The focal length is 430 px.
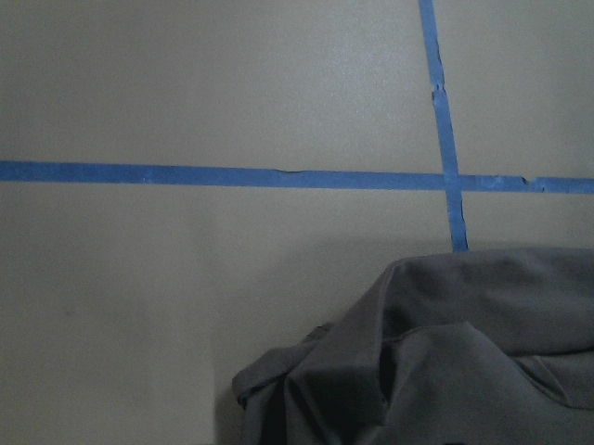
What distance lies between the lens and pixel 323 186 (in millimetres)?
234

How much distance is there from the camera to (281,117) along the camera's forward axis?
238mm

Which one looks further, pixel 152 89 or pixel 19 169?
pixel 152 89

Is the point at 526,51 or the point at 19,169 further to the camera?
the point at 526,51

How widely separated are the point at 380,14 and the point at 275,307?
0.623ft

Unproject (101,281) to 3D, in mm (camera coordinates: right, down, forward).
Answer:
(-91, 26, 201)

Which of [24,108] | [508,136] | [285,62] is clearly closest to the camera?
[24,108]

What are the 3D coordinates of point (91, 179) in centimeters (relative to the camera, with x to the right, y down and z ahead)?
(-10.0, -2.2, 21.0)

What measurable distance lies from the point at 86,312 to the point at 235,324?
0.222 ft

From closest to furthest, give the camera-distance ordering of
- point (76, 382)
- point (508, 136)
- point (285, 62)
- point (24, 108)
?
point (76, 382) < point (24, 108) < point (285, 62) < point (508, 136)

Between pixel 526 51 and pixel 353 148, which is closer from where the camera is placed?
pixel 353 148

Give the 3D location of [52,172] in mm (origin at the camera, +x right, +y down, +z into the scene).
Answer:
(-118, -25, 207)

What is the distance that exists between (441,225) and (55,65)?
0.222m

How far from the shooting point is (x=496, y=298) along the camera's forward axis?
0.767 feet

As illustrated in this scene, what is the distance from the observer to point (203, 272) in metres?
0.212

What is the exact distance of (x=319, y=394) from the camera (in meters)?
0.186

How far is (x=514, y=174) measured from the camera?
10.29 inches

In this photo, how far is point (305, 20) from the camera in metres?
0.255

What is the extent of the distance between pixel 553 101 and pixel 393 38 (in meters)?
0.114

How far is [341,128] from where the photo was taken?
244 millimetres

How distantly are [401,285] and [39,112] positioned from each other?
201 mm

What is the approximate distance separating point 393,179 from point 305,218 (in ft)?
0.185

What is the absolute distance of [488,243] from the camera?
24.7cm
